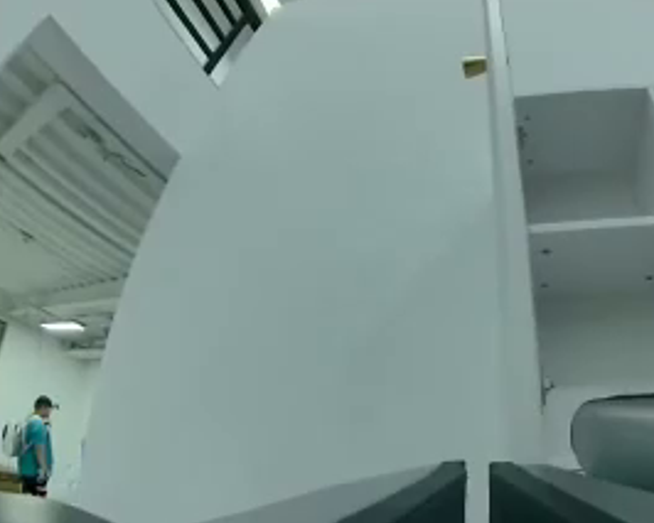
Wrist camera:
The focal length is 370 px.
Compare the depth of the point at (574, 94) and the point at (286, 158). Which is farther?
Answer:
The point at (286, 158).
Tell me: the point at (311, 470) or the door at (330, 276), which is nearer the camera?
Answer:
The point at (311, 470).
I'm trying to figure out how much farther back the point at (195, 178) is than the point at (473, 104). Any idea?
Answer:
Approximately 469 millimeters.
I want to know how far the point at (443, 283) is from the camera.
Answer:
Approximately 744 millimeters.
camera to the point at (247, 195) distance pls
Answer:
Approximately 1227 millimeters.
